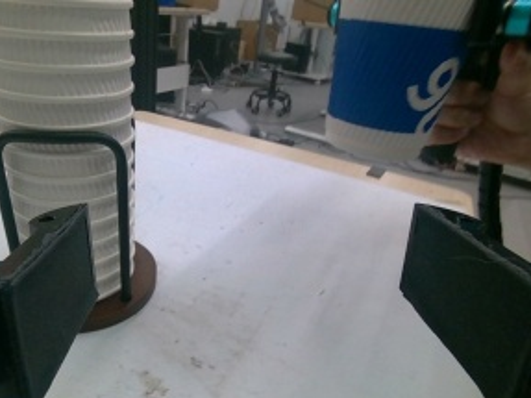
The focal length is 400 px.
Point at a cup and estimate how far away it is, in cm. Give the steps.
Position in the image: (402, 36)
Endpoints: (334, 69), (449, 83)
Apparent span = sqrt((449 - 334)^2 + (83 - 69)^2) = 116 px
Actual span: about 6.0 cm
Distance = focal length * actual span / apparent span = 400 * 6.0 / 116 = 20.7 cm
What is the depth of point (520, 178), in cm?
238.1
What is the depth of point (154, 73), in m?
1.416
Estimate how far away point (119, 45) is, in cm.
20.7
